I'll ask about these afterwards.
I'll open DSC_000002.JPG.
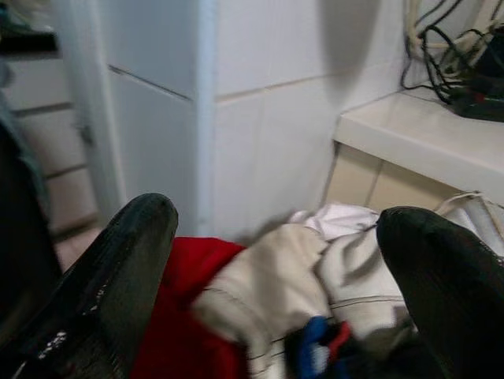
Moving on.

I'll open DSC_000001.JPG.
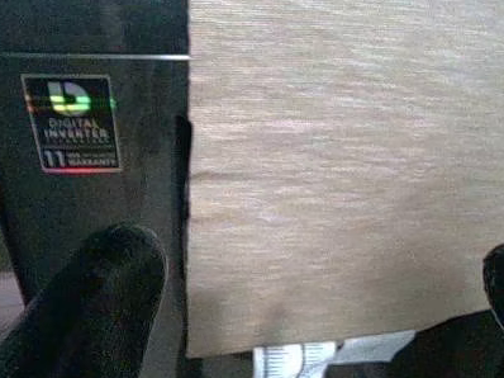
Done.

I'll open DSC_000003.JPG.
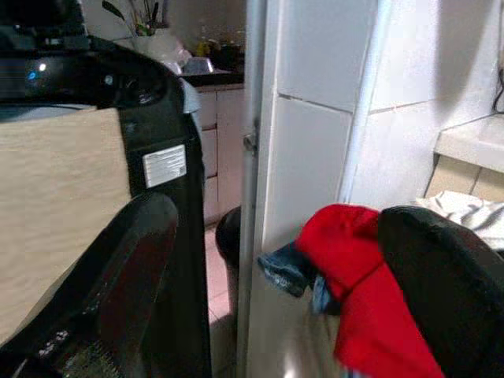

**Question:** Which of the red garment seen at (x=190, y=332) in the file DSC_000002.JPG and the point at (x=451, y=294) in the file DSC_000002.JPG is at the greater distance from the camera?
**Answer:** the red garment seen at (x=190, y=332) in the file DSC_000002.JPG

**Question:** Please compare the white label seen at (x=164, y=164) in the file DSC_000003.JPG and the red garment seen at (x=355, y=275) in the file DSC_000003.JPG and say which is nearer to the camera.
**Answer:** the red garment

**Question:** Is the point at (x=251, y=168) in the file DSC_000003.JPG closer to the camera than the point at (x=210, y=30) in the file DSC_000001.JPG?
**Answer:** no

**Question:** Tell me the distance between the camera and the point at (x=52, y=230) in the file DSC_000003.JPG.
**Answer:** 33.1 centimeters

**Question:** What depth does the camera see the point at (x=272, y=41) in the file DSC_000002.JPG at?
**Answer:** 23.9 centimeters

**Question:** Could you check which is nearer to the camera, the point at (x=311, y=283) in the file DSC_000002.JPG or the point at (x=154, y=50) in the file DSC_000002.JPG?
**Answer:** the point at (x=311, y=283) in the file DSC_000002.JPG

